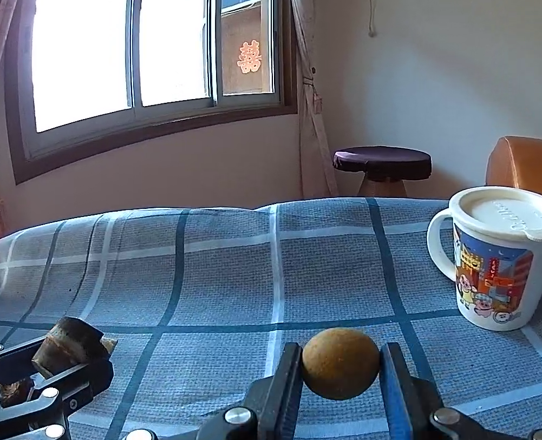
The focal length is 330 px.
The stool located at (383, 168) is how far from the camera (mm)? Return JSON.
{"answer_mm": 1813}
The small round brown fruit located at (340, 371) is how far from the camera (mm)? Return JSON.
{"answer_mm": 98}
The lidded cartoon mug located at (503, 262) is how far from the camera (mm)? Return JSON.
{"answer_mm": 184}
Point (146, 43) is how far from the camera (mm)? Return JSON.
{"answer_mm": 1390}
Point (138, 315) is how far from the camera (mm)? Return JSON.
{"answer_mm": 293}
Point (259, 76) is how far from the camera (mm)? Return JSON.
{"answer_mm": 2114}
is the camera less than 85 millimetres away from point (524, 270)
Return JSON.
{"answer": false}
